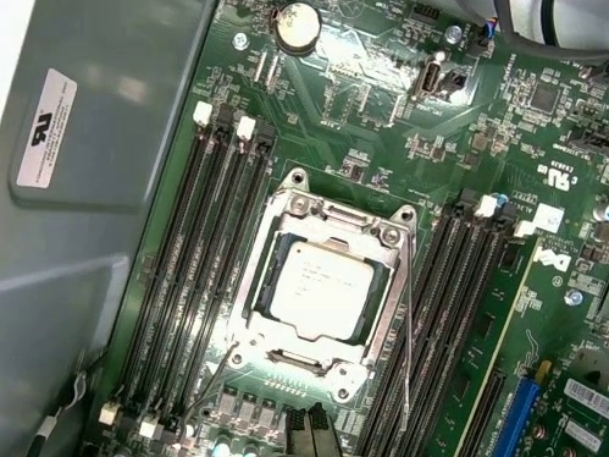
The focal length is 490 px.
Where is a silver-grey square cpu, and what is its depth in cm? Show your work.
Location: (320, 286)
Endpoints: (305, 338), (335, 252)
Span in the image = √((335 - 305)² + (338 - 252)²) = 91 px
Physical span ≈ 4.4 cm
Distance from the camera = focal length × physical span / span in the image = 490 × 4.4 / 91 = 23.7 cm
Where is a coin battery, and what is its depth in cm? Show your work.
Location: (295, 26)
Endpoints: (287, 53), (304, 3)
Span in the image = √((304 - 287)² + (53 - 3)²) = 53 px
Physical span ≈ 2.3 cm
Distance from the camera = focal length × physical span / span in the image = 490 × 2.3 / 53 = 21.3 cm
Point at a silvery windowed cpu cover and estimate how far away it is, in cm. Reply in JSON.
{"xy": [338, 218], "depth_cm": 23.0}
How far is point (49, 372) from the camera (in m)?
0.19
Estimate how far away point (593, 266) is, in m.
0.24
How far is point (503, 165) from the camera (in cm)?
23.3
